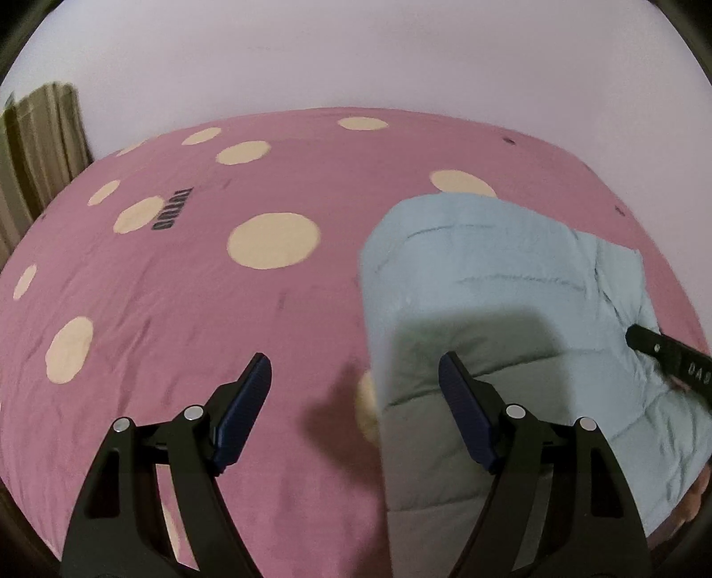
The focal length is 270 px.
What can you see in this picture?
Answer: A light blue, creased piece of fabric lies on a pink surface with cream spots, with my dark gripper fingers in front, part of another dark device at the right edge, a pale wall behind and striped fabric at the left.
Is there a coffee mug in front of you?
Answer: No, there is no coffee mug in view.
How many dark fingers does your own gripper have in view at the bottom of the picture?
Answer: Two fingers.
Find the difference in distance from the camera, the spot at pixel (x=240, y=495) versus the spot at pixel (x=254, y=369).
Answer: ~3.6 centimetres
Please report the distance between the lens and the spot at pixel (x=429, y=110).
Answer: ~59.6 centimetres
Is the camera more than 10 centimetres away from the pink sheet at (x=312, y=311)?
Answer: yep
